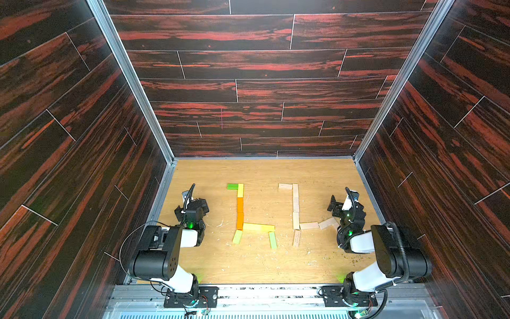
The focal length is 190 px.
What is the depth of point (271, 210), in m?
0.993
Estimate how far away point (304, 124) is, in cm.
104.7
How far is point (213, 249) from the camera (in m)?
0.872
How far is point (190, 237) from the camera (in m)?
0.649
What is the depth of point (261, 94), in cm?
91.2
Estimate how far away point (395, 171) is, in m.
0.906
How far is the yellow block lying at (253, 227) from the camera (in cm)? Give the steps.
Edges: (243, 227), (263, 227)
True size ≈ 9.9 cm
Apparent size = 263 − 243 = 20 px
Depth = focal length × true size ÷ apparent size = 190 × 9.9 ÷ 20 = 94.0 cm
